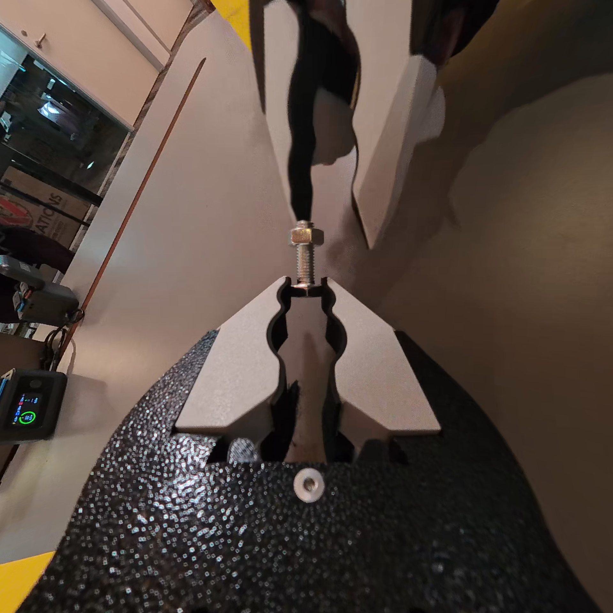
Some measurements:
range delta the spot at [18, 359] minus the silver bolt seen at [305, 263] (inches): 10.4
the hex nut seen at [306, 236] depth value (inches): 4.8
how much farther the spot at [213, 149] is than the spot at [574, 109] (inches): 7.6
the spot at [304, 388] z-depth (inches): 5.9
